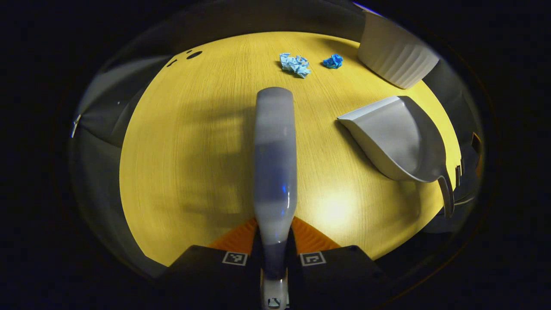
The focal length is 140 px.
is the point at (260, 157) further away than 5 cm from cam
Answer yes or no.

yes

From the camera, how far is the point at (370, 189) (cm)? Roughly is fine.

15 cm

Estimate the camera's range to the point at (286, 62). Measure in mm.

187 mm

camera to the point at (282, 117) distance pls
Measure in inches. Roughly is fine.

5 in

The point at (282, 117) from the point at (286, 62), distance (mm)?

163 mm

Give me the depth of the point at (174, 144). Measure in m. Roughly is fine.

0.17 m

